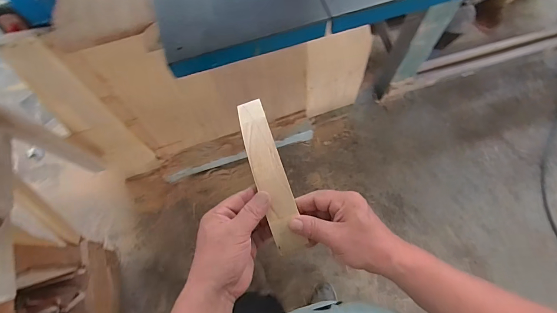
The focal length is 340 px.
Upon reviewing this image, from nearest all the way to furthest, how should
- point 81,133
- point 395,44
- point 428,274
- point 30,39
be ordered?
1. point 428,274
2. point 30,39
3. point 81,133
4. point 395,44

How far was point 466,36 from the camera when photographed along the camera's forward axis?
62.28 inches

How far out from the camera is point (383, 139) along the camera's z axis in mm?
1532

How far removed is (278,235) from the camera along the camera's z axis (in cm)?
41.6

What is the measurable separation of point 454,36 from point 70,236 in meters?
1.802

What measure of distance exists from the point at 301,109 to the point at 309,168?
0.853 feet

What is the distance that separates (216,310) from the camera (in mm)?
356

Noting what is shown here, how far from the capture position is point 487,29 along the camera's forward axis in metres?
1.750

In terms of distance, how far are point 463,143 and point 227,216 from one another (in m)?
1.402

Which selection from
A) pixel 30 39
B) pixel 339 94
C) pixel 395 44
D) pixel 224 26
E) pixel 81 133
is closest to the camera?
pixel 224 26

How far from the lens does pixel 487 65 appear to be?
1.500 m

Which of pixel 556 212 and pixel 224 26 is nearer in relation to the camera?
pixel 224 26

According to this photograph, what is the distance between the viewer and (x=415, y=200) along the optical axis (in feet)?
4.639

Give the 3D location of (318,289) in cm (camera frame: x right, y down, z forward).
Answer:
(14.9, 50.0, 127.6)

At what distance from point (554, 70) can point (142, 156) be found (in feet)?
6.415

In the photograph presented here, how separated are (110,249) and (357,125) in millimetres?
1173

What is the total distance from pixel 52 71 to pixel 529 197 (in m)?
1.772

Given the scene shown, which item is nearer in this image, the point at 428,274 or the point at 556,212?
the point at 428,274

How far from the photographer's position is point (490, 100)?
1560 millimetres

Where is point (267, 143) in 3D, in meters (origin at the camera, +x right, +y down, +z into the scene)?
(-0.014, -0.017, 0.443)

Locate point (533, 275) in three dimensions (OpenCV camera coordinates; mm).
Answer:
(977, 457, 1295)

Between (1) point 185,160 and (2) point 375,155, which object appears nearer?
(1) point 185,160

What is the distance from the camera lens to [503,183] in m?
1.439
